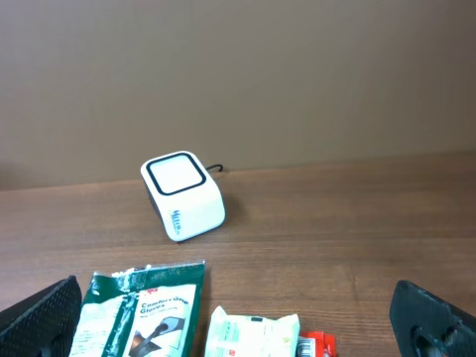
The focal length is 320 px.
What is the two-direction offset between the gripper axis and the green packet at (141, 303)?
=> 3.9 inches left, 7.3 inches down.
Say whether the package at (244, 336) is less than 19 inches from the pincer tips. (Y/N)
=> Y.
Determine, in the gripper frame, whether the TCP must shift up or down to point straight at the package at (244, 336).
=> Down.
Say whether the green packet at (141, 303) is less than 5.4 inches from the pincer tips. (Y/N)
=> N.
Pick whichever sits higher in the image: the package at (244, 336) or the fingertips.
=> The fingertips.
